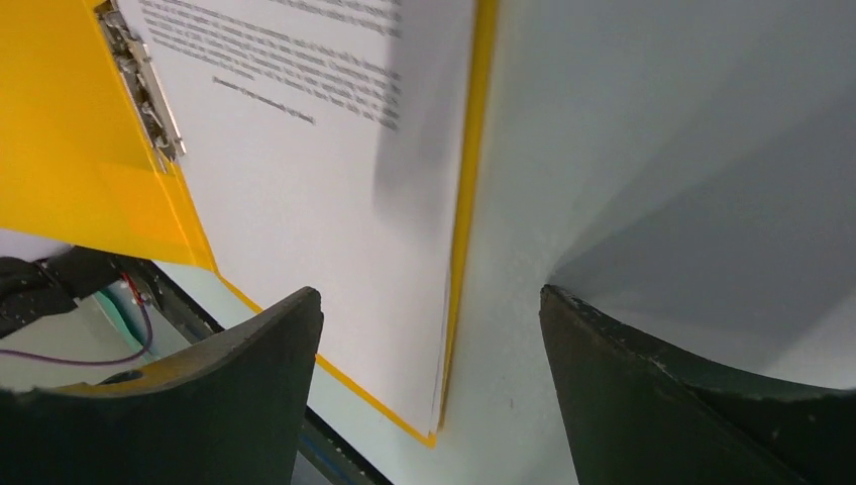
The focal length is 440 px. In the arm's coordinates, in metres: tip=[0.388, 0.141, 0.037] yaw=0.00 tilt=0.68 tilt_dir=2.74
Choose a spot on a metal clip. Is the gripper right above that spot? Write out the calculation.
Metal clip: pixel (129, 50)
Where the gripper would land: (463, 263)
Error right in the image ≈ -0.213 m
Error up in the image ≈ 0.049 m
Image right, in the arm's axes = (cos(yaw), sin(yaw)) = (cos(0.00), sin(0.00)) = (1.000, 0.000)
Image up, in the arm's axes = (-sin(yaw), cos(yaw)) = (0.000, 1.000)
Move = error right * image right + error up * image up = -0.213 * (1.000, 0.000) + 0.049 * (0.000, 1.000) = (-0.213, 0.049) m
Target = tip + move = (0.388, 0.141) + (-0.213, 0.049) = (0.175, 0.190) m
Length of the move = sqrt((-0.213)^2 + 0.049^2) = 0.219 m
Lined up (within 0.02 m)? 0.219 >= 0.02, so no
